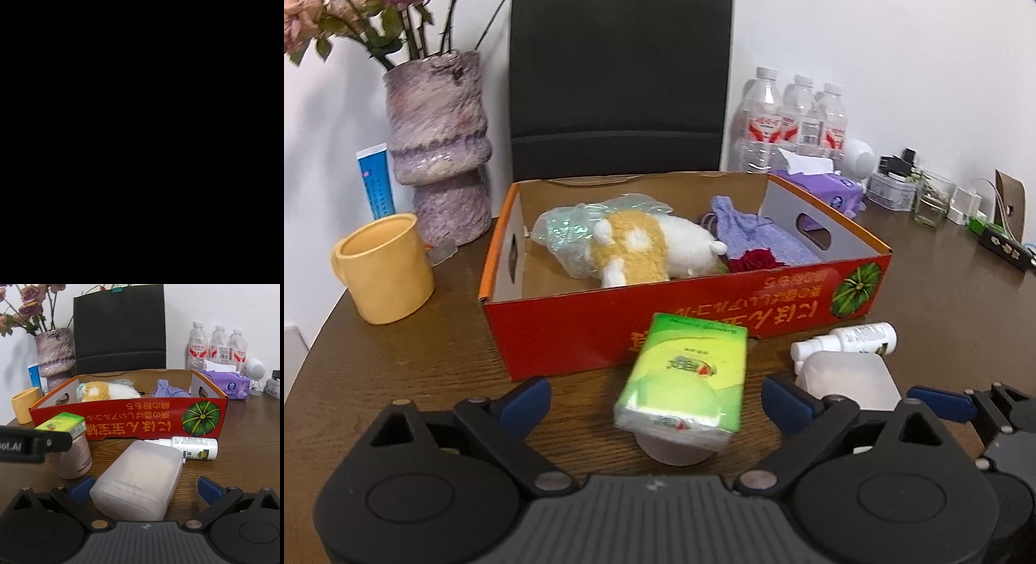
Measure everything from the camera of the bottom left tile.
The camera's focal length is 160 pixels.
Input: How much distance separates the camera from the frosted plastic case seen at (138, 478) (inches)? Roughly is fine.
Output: 5in
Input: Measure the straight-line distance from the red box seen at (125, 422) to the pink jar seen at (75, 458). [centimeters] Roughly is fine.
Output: 9cm
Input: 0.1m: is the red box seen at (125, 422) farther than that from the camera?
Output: Yes
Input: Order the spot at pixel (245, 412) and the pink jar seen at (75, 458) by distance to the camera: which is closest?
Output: The pink jar seen at (75, 458)
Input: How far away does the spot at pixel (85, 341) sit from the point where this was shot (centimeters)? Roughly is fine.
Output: 39cm
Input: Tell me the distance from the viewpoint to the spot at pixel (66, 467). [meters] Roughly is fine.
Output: 0.18m
